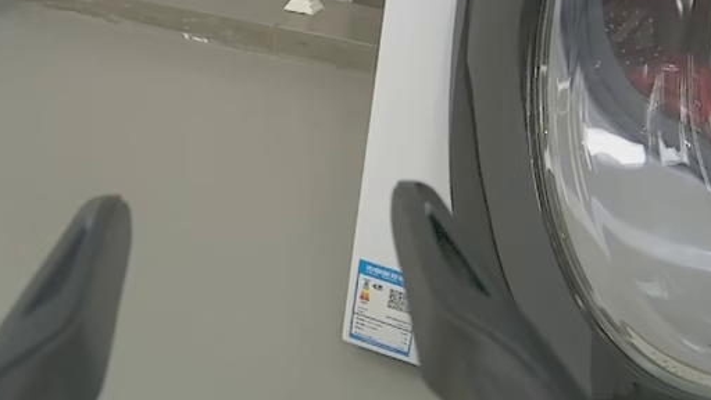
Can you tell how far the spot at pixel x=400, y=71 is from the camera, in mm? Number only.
556
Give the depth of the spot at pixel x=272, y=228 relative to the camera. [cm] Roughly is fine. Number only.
88
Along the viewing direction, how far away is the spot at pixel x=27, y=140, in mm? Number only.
976
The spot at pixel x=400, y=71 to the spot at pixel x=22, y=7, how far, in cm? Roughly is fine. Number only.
118
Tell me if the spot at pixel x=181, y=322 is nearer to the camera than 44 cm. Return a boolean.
False
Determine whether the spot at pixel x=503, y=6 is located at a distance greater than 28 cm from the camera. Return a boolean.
True
